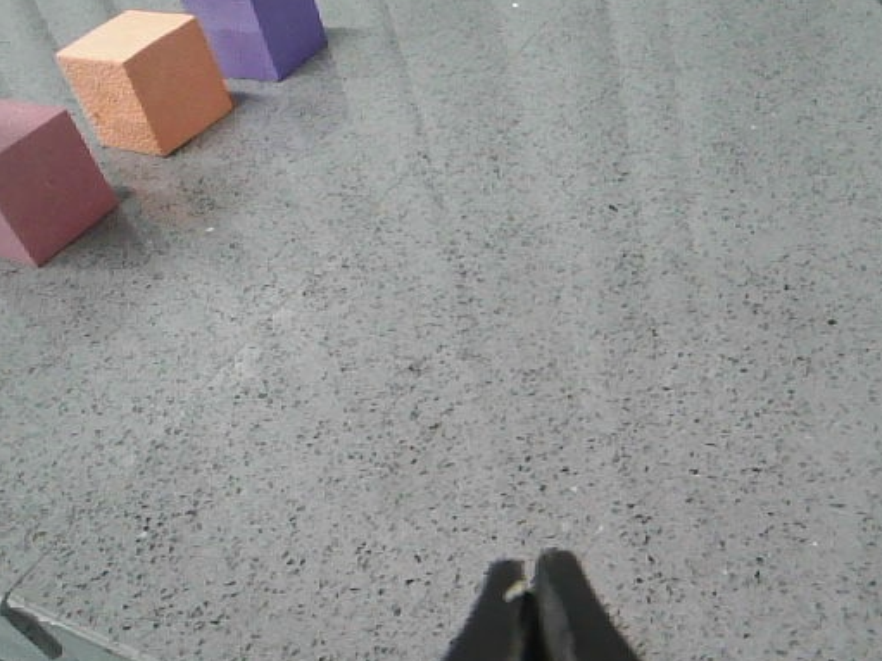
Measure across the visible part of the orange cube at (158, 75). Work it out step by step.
True span ~ 8.3 cm
Opposite edges: (87, 115), (208, 49)
Span in the image = sqrt((208 - 87)**2 + (115 - 49)**2) = 138 px
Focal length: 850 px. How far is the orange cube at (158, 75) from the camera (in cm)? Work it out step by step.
Depth = focal length * true span / span in the image = 850 * 8.3 / 138 = 51.1 cm
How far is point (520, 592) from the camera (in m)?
0.100
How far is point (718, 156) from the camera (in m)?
0.433
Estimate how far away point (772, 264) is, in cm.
36.6
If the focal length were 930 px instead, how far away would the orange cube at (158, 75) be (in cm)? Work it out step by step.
Depth = focal length * true span / span in the image = 930 * 8.3 / 138 = 55.9 cm
